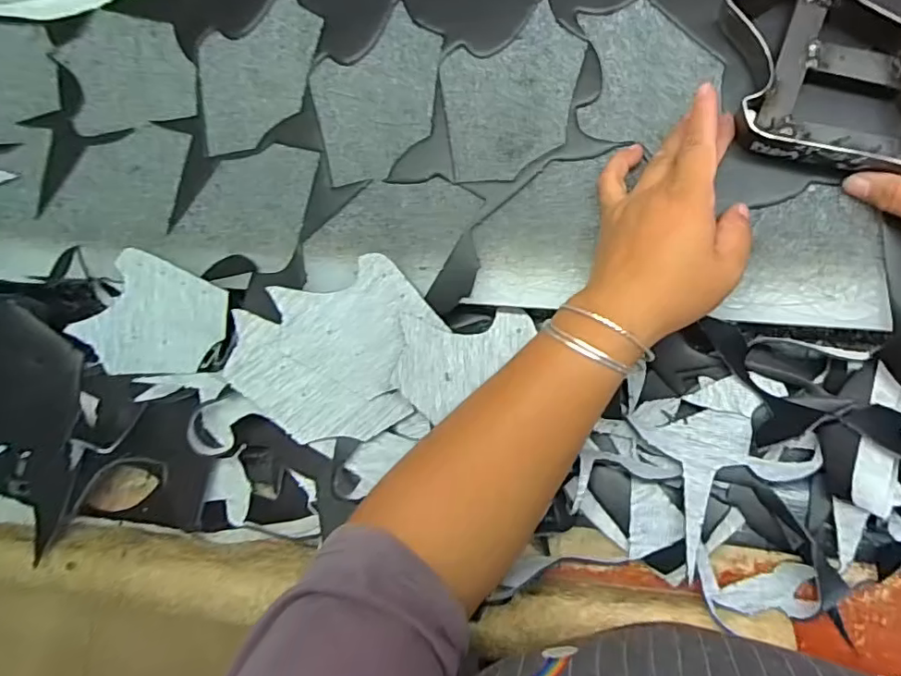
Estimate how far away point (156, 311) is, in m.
0.418
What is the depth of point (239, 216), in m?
0.421
